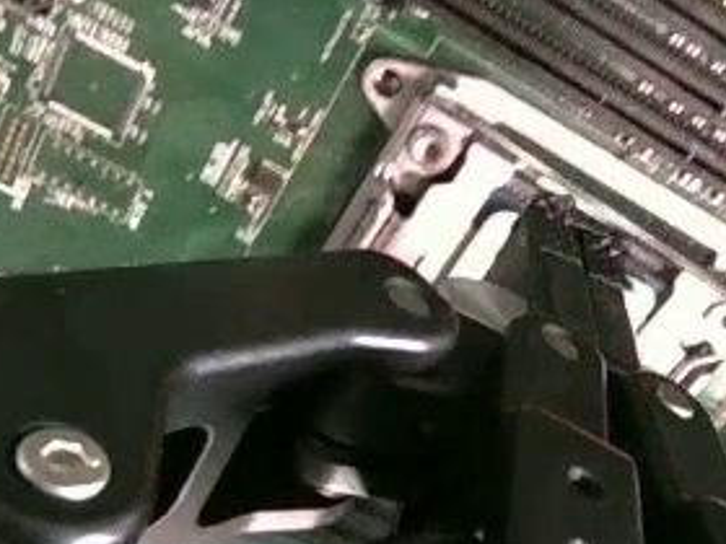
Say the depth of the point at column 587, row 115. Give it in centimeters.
~18.7cm.

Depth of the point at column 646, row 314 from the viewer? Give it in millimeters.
~201mm.

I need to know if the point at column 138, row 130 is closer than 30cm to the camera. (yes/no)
Yes.

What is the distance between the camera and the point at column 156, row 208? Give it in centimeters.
~21.0cm.

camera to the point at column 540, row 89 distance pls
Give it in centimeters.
~18.7cm.

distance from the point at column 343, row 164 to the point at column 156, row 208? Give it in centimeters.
~3.9cm.

